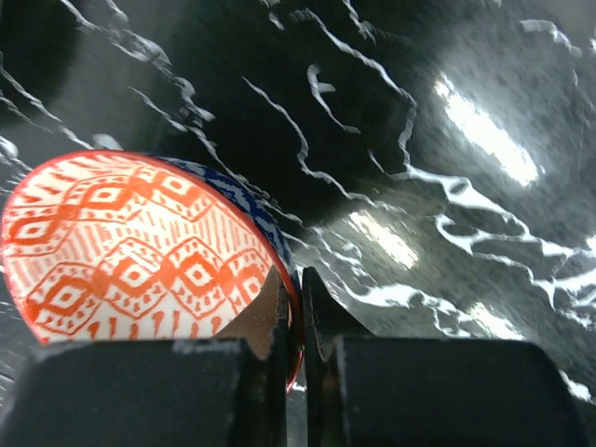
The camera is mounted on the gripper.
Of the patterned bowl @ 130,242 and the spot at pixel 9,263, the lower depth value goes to the spot at pixel 9,263.
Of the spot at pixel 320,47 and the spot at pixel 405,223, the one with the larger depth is the spot at pixel 405,223.
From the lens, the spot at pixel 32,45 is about 14 centimeters away.
